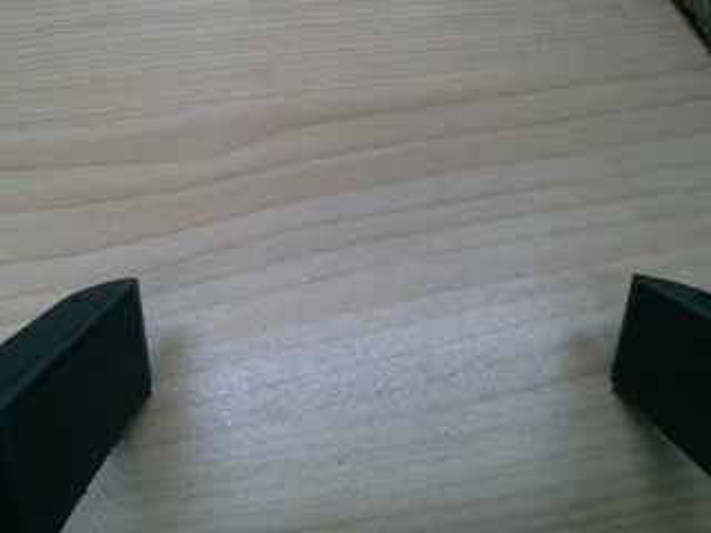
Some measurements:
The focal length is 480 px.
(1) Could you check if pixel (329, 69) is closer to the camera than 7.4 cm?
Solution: no
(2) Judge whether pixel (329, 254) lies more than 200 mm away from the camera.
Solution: no
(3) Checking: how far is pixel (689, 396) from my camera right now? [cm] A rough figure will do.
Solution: 7 cm
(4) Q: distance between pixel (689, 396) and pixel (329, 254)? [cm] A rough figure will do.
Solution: 7 cm
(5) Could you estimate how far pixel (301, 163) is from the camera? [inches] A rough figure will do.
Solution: 5 in
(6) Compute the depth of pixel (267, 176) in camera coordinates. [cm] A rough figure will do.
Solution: 12 cm
